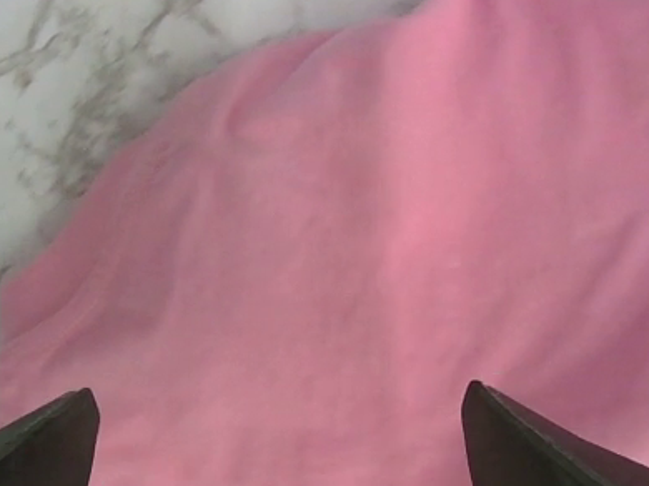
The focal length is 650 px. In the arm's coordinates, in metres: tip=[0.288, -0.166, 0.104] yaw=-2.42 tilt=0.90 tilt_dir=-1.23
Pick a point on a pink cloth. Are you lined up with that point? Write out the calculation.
Pink cloth: at (528, 187)
Spot straight below the gripper: (188, 369)
Offset right in the picture ≈ 0.115 m
Offset up in the picture ≈ 0.061 m
Picture right, in the arm's axes = (cos(yaw), sin(yaw)) = (cos(-2.42), sin(-2.42)) = (-0.751, -0.661)
Picture up, in the arm's axes = (-sin(yaw), cos(yaw)) = (0.661, -0.751)
Move = offset right × picture right + offset up × picture up = 0.115 × (-0.751, -0.661) + 0.061 × (0.661, -0.751) = (-0.046, -0.122) m
Target = tip + move = (0.288, -0.166) + (-0.046, -0.122) = (0.242, -0.288) m
Distance to move = √((-0.046)² + (-0.122)²) = 0.130 m
Lined up (within 0.02 m)? 0.130 ≥ 0.02, so no
